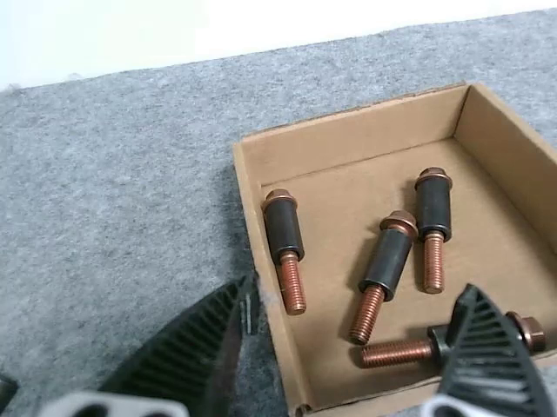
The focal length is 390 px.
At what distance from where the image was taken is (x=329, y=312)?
195mm

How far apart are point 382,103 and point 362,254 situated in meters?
0.093

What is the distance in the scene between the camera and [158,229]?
247mm

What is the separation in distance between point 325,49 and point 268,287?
11.03 inches

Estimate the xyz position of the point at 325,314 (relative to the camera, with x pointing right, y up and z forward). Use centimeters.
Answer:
(1.8, -5.3, 19.5)

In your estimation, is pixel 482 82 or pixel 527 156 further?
pixel 482 82

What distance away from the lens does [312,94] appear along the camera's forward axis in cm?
32.6

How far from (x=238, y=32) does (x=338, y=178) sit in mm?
207

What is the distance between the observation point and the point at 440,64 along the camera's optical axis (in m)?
0.332

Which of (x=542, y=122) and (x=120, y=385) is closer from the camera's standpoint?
(x=120, y=385)

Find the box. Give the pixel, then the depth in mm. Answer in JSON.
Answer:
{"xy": [348, 140], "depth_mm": 248}

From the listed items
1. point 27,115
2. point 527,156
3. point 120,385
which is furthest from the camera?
point 27,115

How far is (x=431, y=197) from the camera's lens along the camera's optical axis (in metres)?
0.216

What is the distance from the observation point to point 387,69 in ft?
1.104

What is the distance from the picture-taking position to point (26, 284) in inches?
9.12

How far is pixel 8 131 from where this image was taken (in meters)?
0.347

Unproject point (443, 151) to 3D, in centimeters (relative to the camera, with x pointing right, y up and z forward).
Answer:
(10.2, 3.8, 25.9)

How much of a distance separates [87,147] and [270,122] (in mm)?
148
